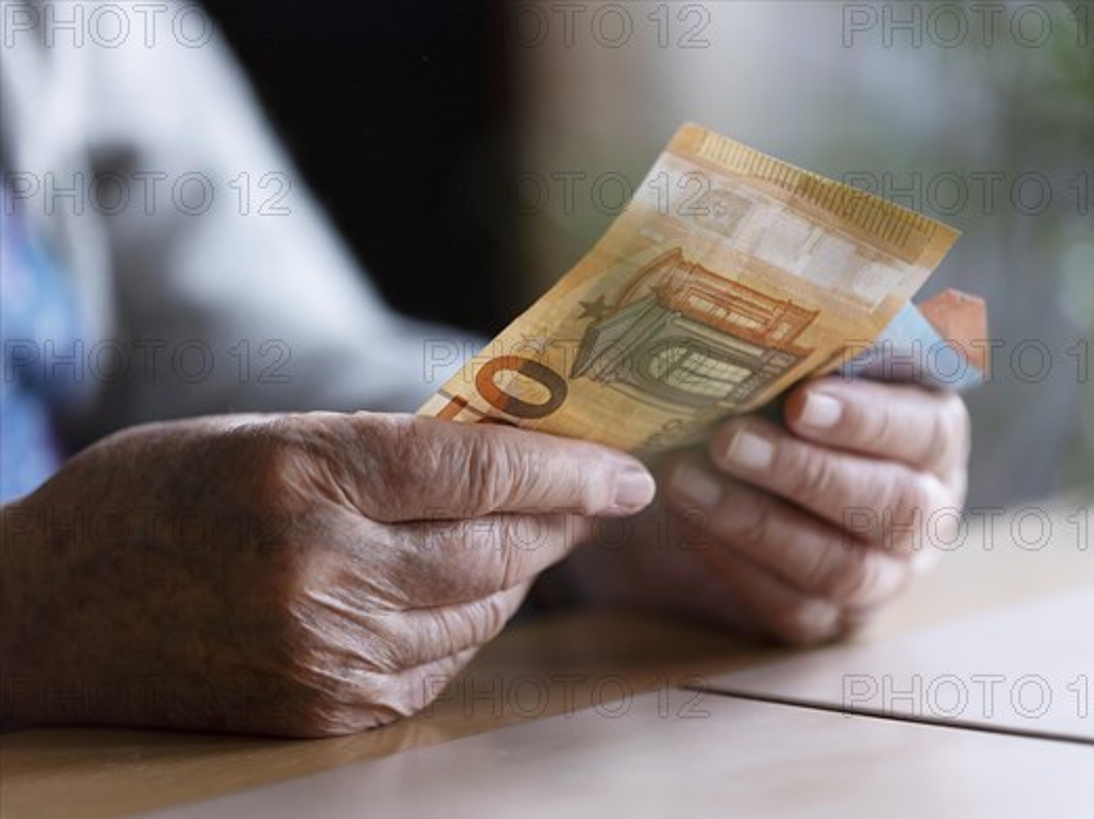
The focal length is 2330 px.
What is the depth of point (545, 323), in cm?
50.5
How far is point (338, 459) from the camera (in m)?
0.49
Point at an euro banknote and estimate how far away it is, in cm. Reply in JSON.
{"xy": [721, 304], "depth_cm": 52.4}
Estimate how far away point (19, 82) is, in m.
0.69
